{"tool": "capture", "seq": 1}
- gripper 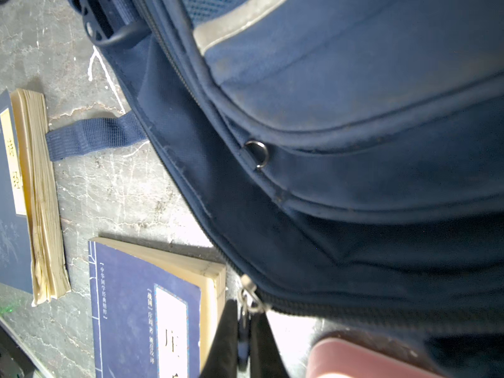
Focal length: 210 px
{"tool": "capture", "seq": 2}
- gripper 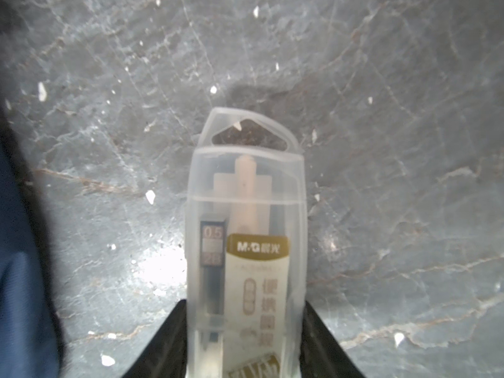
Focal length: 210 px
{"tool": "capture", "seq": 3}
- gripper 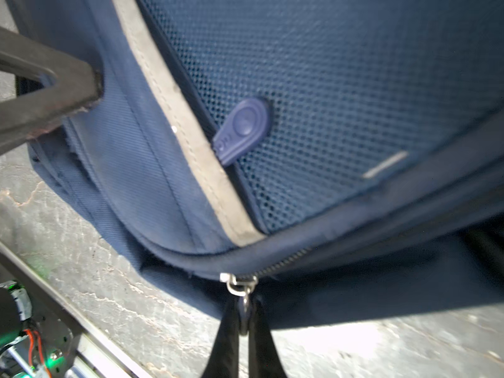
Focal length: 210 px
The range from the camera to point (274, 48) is 0.066 m.
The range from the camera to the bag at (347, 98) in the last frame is 0.058 m.
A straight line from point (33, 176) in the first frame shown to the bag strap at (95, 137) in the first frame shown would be 0.086 m long.
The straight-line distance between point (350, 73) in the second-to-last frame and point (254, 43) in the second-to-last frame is 0.038 m.
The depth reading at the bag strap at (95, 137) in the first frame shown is 0.165 m.
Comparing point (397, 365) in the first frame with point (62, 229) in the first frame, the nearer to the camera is point (397, 365) in the first frame.
